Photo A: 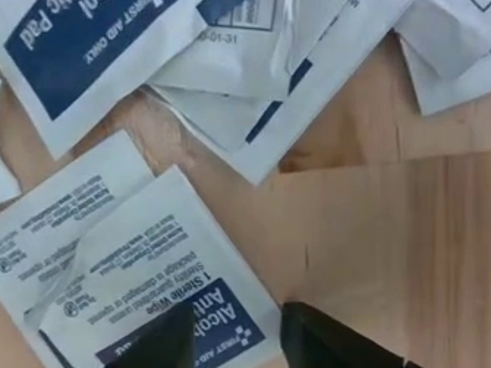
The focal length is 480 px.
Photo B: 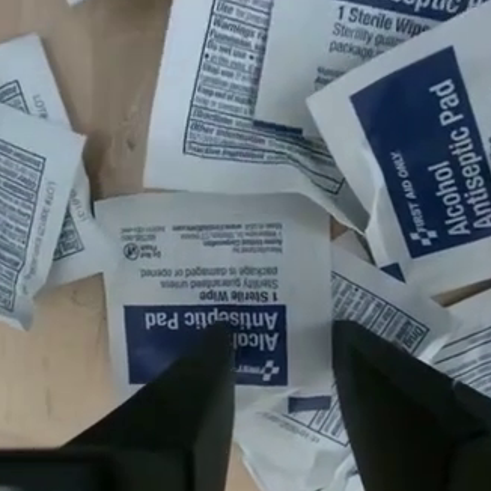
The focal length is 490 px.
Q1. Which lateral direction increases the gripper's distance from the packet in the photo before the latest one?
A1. right

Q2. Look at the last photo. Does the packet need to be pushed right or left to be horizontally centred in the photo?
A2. left

